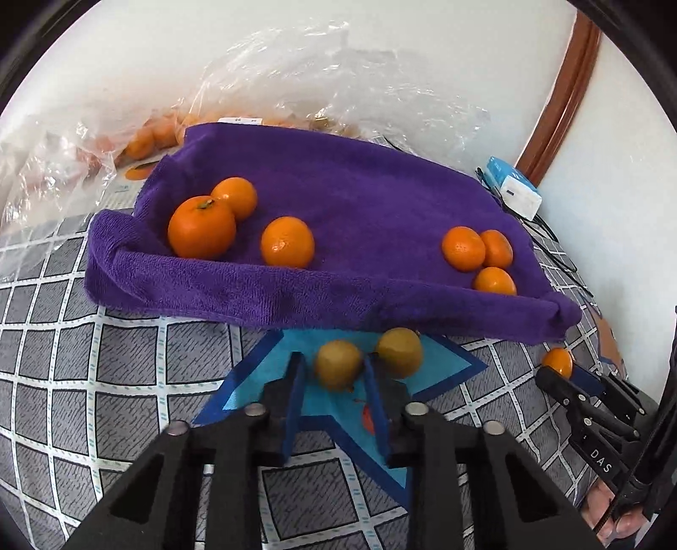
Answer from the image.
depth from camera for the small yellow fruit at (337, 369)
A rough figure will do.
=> 11 centimetres
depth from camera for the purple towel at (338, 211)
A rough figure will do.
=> 21 centimetres
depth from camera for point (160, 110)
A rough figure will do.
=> 22 centimetres
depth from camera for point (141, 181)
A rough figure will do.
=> 19 centimetres
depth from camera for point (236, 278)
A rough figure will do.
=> 11 centimetres
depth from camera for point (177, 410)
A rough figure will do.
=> 10 centimetres
